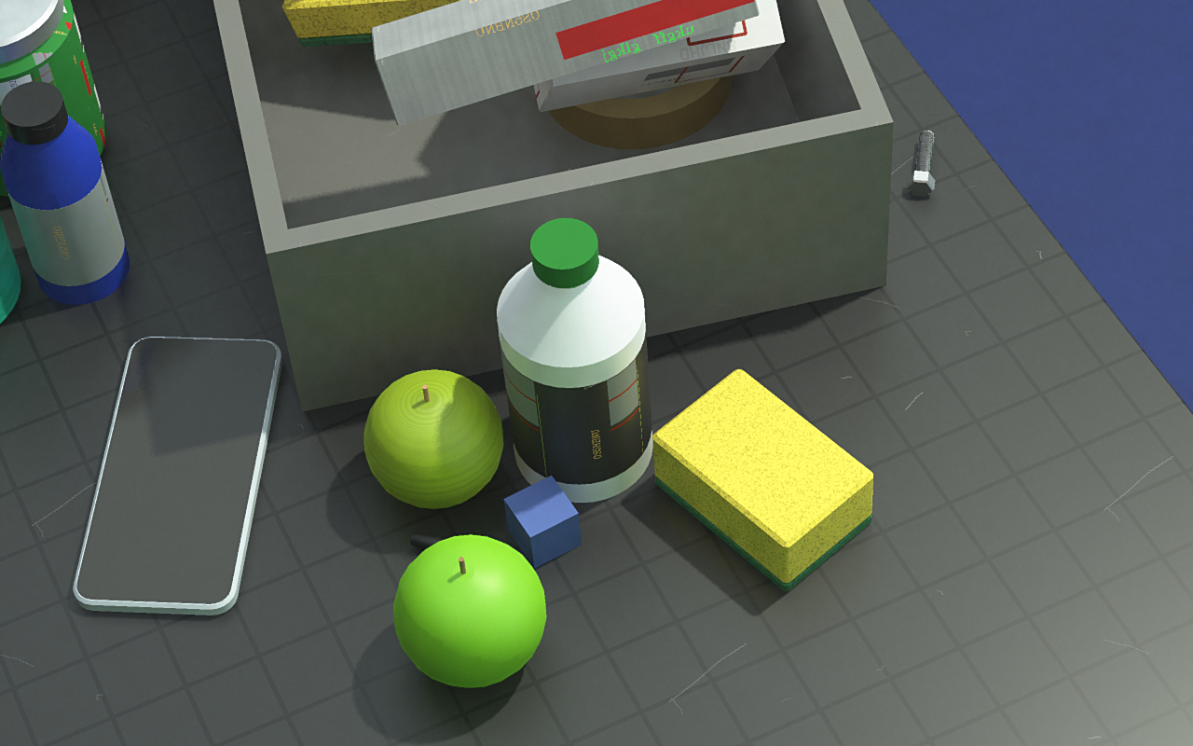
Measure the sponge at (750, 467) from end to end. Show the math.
Actual span ≈ 9.8 cm
Endpoints: (683, 411), (844, 545)
Span in pixels = √((844 − 683)² + (545 − 411)²) = 209 px
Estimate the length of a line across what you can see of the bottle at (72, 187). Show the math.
Actual span ≈ 4.7 cm
Endpoints: (13, 207), (105, 177)
Span in pixels = √((105 − 13)² + (207 − 177)²) = 97 px
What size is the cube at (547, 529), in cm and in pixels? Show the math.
Actual span ≈ 3.5 cm
Endpoints: (526, 487), (559, 554)
Span in pixels = √((559 − 526)² + (554 − 487)²) = 75 px
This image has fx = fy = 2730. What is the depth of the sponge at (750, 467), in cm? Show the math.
Distance from the camera = focal length × actual span ÷ span in pixels = 2730 × 9.8 ÷ 209 = 128.0 cm
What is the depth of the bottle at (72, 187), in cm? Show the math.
Distance from the camera = focal length × actual span ÷ span in pixels = 2730 × 4.7 ÷ 97 = 132.3 cm
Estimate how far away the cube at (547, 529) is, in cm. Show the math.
Distance from the camera = focal length × actual span ÷ span in pixels = 2730 × 3.5 ÷ 75 = 127.4 cm
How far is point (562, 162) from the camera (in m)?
1.441
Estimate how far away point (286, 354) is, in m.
1.375
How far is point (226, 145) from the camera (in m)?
1.466
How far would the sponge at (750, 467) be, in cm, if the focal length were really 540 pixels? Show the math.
Distance from the camera = focal length × actual span ÷ span in pixels = 540 × 9.8 ÷ 209 = 25.3 cm
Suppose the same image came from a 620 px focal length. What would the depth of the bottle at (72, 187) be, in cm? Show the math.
Distance from the camera = focal length × actual span ÷ span in pixels = 620 × 4.7 ÷ 97 = 30.0 cm
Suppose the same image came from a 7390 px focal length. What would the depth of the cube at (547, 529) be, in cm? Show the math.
Distance from the camera = focal length × actual span ÷ span in pixels = 7390 × 3.5 ÷ 75 = 344.9 cm
